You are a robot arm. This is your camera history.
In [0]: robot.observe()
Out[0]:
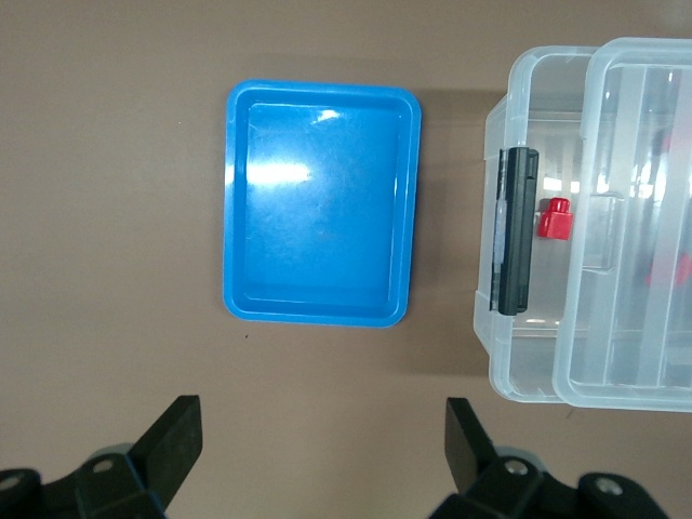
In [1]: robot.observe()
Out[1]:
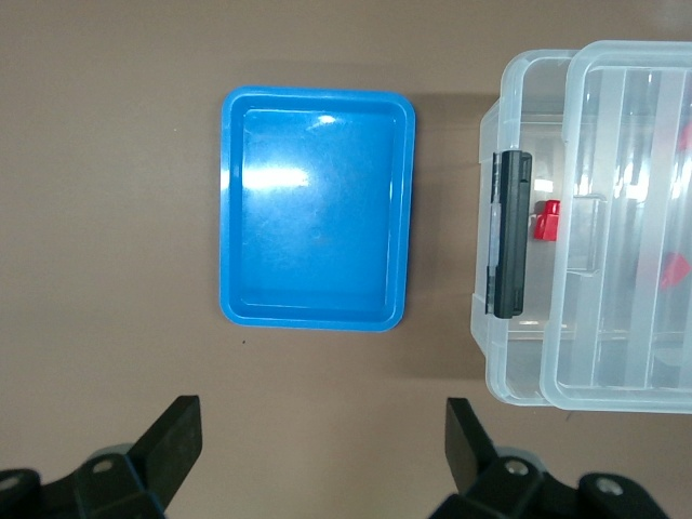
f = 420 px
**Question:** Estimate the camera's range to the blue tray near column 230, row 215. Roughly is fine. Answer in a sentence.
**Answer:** The range from the camera to the blue tray near column 230, row 215 is 59cm.

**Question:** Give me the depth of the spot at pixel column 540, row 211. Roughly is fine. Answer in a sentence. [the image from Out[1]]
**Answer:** The distance from the camera to the spot at pixel column 540, row 211 comes out to 61cm.

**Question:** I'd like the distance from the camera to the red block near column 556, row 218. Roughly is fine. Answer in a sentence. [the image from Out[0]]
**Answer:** Looking through the camera, the red block near column 556, row 218 is about 57cm away.

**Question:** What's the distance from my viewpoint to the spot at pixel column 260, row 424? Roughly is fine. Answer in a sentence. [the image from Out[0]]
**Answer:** From where the picture was taken, the spot at pixel column 260, row 424 is about 65cm away.

